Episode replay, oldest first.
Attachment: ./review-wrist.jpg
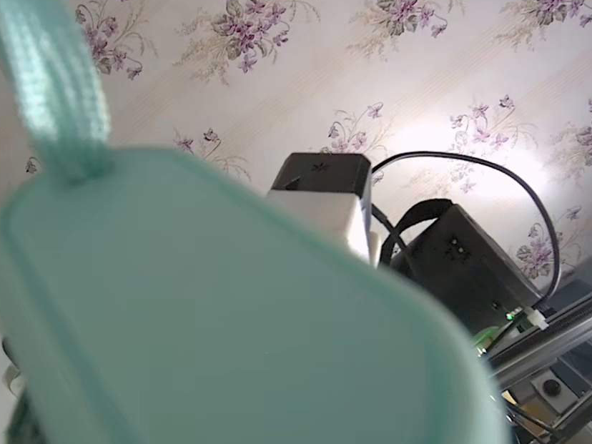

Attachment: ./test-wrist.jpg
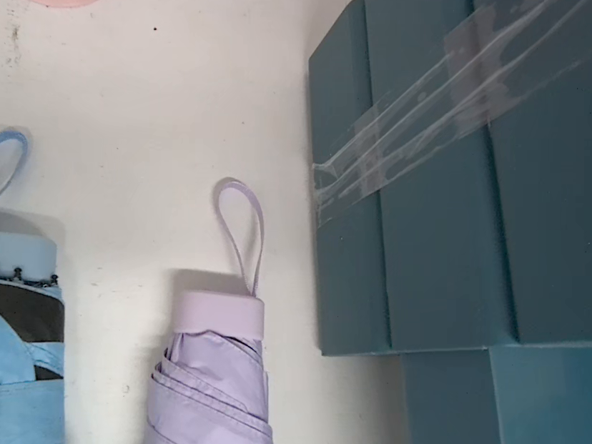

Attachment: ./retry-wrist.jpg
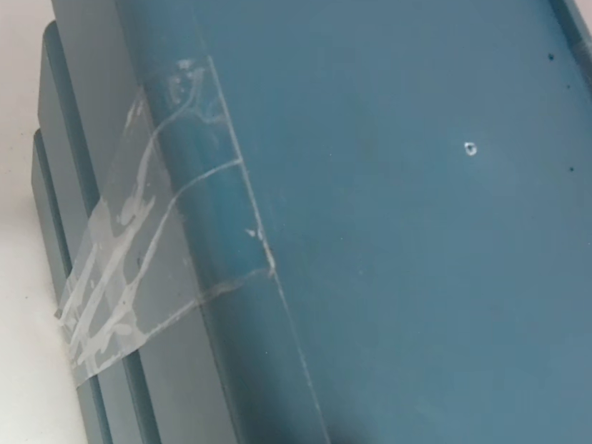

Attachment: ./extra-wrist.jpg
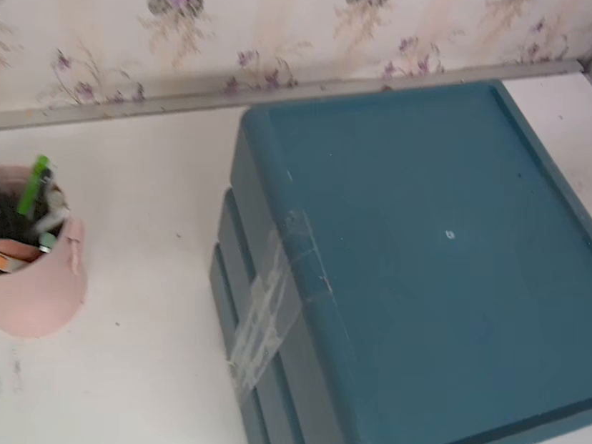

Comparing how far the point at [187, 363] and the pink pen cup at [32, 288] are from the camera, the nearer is the pink pen cup at [32, 288].
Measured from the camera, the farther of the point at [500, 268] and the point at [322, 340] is the point at [500, 268].
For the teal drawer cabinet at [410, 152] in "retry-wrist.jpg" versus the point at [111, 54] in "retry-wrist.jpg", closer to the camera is the point at [111, 54] in "retry-wrist.jpg".
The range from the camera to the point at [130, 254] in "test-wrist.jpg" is 11 inches.
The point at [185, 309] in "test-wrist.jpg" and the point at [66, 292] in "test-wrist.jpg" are 3 inches apart.
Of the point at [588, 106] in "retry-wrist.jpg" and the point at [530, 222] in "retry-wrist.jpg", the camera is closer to the point at [530, 222] in "retry-wrist.jpg".
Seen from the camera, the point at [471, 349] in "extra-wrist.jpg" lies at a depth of 10 inches.
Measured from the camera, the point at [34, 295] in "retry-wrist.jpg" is 11 inches away.
